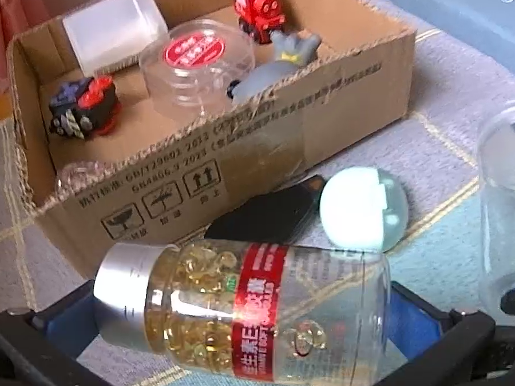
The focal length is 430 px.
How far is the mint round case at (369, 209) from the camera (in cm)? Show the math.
True size ≈ 5.2 cm
Edges: (319, 209), (408, 209)
Size in the image = 408 - 319 = 89 px
Depth = focal length · true size / size in the image = 430 · 5.2 / 89 = 25.1 cm
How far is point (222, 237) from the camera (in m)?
0.24
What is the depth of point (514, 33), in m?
0.58
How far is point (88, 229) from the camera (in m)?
0.21
